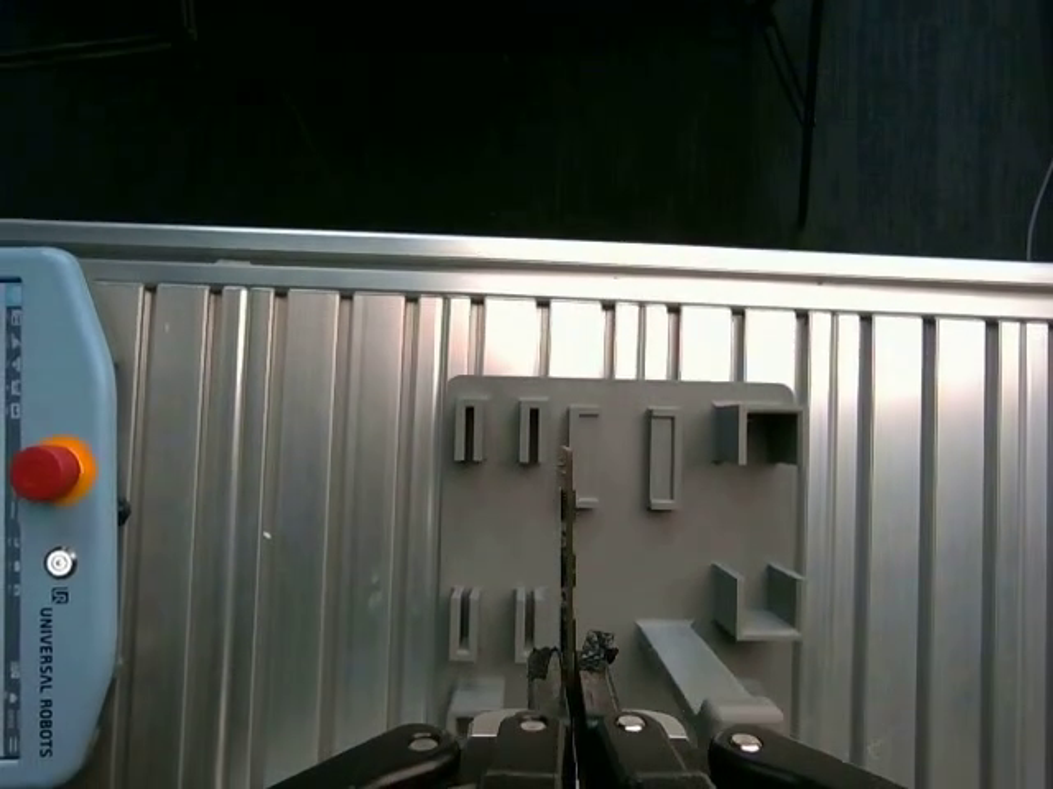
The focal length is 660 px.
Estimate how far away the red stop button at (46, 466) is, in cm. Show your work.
True size ≈ 2.8 cm
Edge pixels: (46, 446), (46, 500)
Size in the image = 500 - 446 = 54 px
Distance from the camera = focal length · true size / size in the image = 660 · 2.8 / 54 = 34.2 cm
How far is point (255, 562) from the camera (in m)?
0.385
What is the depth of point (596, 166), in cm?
119.4
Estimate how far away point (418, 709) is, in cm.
38.3
